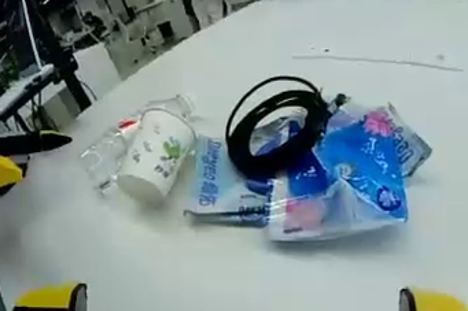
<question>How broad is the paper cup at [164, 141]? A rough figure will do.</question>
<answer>2 in.</answer>
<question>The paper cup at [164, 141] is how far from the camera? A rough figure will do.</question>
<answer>11 in.</answer>
